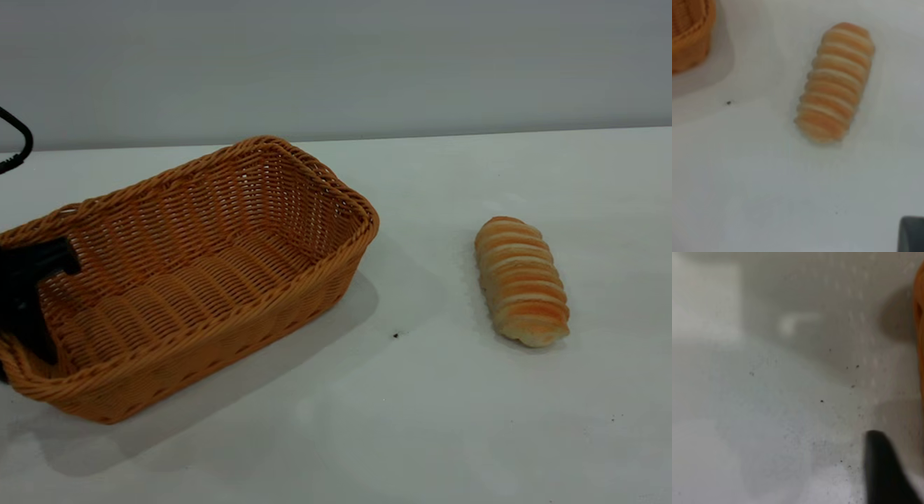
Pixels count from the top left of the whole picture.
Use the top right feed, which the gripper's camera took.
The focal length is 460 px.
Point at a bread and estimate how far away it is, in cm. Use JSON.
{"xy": [835, 81], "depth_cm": 49.6}
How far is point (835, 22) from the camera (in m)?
0.576
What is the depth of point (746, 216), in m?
0.484
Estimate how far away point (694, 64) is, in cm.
55.1
